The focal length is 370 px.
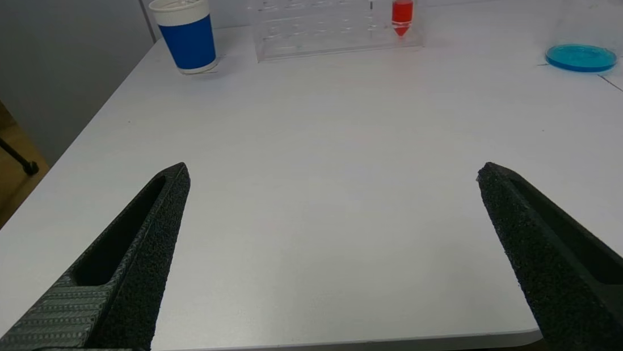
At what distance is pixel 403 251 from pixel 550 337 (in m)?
0.178

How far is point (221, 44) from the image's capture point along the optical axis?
0.626m

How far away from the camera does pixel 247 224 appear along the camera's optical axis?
0.292m

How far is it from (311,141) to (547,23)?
44.6 cm

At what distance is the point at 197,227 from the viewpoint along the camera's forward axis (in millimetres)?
294

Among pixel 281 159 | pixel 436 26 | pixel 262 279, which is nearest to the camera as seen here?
pixel 262 279

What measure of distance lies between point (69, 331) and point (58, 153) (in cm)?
110.6

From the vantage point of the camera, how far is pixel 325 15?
21.96 inches

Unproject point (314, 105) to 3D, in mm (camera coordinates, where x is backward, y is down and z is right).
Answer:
(-430, -81, 3)

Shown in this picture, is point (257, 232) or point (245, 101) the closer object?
point (257, 232)

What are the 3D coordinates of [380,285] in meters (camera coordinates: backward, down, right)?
(-0.239, 0.072, 0.045)

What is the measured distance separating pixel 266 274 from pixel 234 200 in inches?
3.39

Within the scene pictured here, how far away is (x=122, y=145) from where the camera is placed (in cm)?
40.2

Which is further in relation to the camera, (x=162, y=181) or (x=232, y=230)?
(x=232, y=230)

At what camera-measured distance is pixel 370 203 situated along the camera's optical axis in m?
0.299

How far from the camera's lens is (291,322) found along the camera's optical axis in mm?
224

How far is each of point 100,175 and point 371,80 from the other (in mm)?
328

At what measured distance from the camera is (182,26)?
1.622 feet

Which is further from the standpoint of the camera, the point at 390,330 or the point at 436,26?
the point at 436,26

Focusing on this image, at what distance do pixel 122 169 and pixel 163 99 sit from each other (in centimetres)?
15.0

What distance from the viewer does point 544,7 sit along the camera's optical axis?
612 millimetres

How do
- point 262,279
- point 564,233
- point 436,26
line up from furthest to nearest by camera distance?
1. point 436,26
2. point 262,279
3. point 564,233

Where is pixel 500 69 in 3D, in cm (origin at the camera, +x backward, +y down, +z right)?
(-45.9, -13.2, 23.5)
